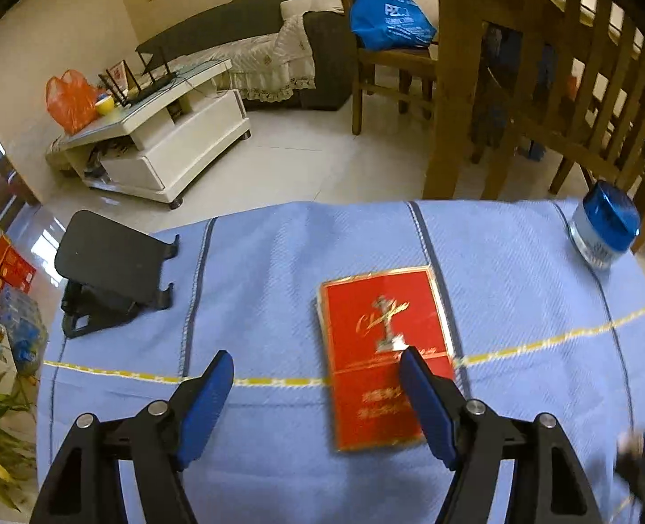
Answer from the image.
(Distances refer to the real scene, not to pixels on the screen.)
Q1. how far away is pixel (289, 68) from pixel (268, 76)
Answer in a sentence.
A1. It comes to 120 millimetres.

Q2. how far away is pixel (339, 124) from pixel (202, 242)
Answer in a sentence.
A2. It comes to 1210 millimetres.

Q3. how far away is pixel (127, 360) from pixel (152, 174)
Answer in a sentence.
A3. It comes to 971 millimetres.

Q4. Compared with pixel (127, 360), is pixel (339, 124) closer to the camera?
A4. Nope.

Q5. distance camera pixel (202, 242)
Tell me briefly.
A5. About 205 millimetres.

